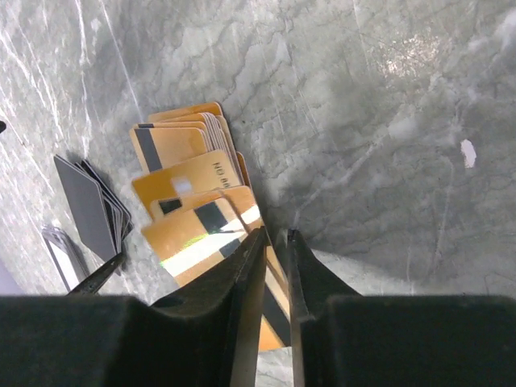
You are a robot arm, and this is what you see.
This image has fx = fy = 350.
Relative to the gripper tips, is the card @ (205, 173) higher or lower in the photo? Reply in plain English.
The card @ (205, 173) is higher in the photo.

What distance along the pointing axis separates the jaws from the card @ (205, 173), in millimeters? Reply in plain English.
Counting only the direction the gripper points, the card @ (205, 173) is ahead of the jaw tips by 19 millimeters.

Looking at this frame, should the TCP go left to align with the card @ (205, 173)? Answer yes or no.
yes

